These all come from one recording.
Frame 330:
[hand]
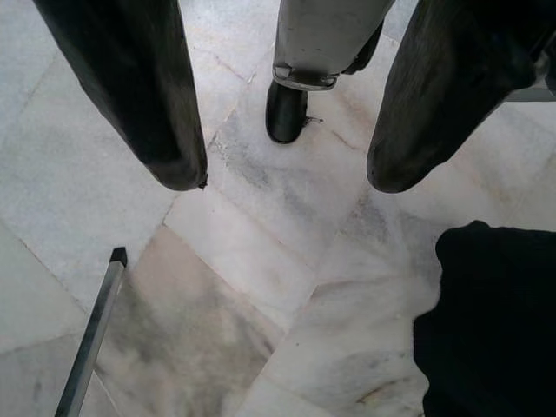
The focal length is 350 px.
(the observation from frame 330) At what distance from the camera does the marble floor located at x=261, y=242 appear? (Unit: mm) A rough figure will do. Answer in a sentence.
The depth is 638 mm.
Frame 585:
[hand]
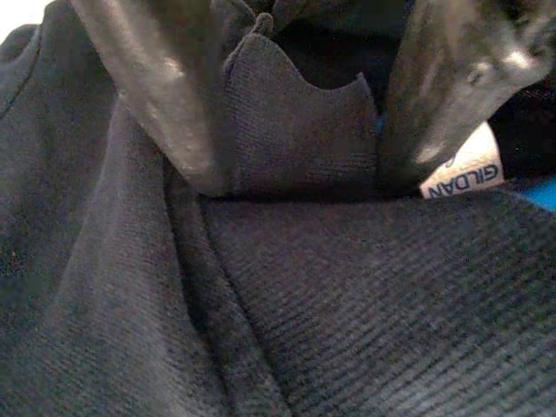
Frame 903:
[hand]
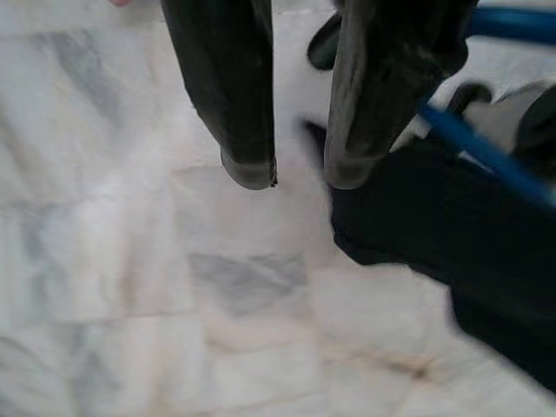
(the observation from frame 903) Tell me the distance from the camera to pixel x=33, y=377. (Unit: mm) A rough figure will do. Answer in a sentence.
I'd estimate 822 mm.
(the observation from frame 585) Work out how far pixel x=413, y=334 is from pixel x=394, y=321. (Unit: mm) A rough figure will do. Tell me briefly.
4 mm or so.
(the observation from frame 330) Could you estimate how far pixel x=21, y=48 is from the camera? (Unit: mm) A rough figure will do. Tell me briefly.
Around 620 mm.
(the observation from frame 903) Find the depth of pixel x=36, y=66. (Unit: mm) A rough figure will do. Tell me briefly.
Looks like 639 mm.
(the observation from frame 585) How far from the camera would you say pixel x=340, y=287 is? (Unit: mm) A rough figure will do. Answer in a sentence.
That's 73 mm.
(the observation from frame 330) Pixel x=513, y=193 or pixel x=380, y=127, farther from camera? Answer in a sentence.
Pixel x=513, y=193 is more distant.
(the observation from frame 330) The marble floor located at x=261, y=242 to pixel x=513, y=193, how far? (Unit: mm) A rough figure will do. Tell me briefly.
Roughly 475 mm.
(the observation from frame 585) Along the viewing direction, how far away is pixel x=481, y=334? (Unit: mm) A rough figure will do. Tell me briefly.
About 62 mm from the camera.
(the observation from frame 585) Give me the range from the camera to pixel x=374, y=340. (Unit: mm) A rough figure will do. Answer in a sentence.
That's 66 mm.
